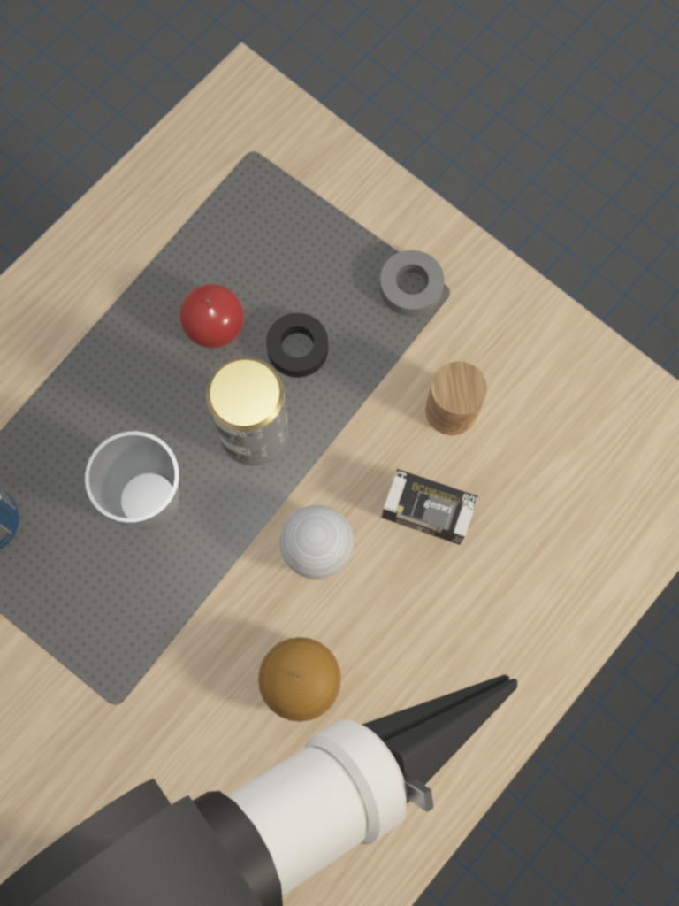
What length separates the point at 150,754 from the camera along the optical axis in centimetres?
99.6

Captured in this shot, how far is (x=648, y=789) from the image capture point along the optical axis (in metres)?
1.579

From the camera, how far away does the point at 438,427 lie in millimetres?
1063

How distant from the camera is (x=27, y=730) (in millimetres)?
1001

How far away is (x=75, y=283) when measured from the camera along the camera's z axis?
3.652 feet

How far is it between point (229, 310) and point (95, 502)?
0.223 metres

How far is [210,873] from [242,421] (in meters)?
0.530

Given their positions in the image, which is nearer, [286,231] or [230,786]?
[230,786]

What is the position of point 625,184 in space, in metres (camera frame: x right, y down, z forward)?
(0.461, -0.432, 1.825)

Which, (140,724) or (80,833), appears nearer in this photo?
(80,833)

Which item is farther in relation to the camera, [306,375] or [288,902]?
[306,375]

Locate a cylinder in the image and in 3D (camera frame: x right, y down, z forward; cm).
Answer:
(455, 398), at (10.4, -4.9, 101.2)

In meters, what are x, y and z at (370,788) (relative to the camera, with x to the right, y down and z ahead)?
(0.017, 0.189, 0.637)

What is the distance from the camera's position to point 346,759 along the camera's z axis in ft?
2.112

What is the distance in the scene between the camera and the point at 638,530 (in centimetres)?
105.2

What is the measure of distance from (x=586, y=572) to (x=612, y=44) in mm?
1185

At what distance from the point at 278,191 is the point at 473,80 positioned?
0.860m

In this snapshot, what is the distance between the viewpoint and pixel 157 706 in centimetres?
100.7
